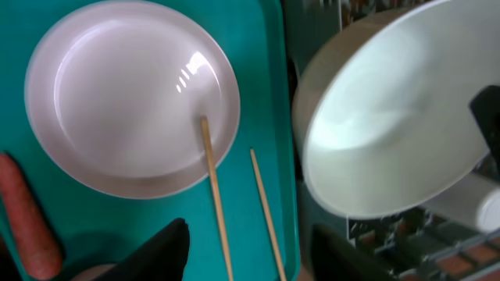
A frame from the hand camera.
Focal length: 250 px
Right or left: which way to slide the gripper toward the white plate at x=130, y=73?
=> Hmm, left.
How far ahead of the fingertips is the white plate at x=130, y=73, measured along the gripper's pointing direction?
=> Close to 17.8 cm.
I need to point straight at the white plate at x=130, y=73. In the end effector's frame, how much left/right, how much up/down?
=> Go 11.6 cm to the left and 2.3 cm up.
